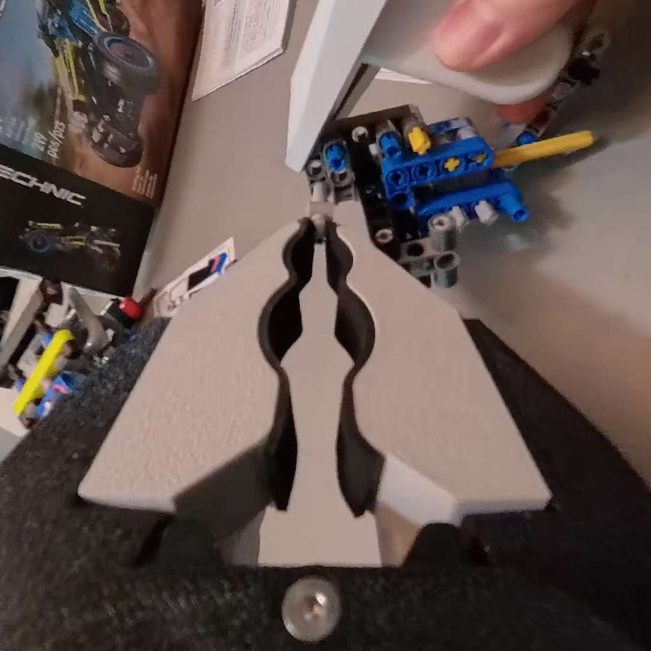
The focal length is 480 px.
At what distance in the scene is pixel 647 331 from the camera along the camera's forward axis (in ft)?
0.43

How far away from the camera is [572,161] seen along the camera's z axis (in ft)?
0.50

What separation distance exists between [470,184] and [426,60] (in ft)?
0.13

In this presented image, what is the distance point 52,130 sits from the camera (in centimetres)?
28.8

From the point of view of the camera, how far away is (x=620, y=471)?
2.81 inches

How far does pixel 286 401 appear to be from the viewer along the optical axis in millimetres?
81

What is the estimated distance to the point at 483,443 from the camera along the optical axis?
2.95 inches

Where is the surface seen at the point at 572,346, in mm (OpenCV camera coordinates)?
(72, 4, 143)

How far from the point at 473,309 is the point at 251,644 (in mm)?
134

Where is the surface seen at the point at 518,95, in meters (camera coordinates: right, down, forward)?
(0.048, -0.058, 0.114)

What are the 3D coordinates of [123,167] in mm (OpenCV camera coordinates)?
(-141, -113, 322)

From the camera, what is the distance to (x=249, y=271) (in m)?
0.11

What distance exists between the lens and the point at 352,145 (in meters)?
0.14

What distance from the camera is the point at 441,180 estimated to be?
139mm
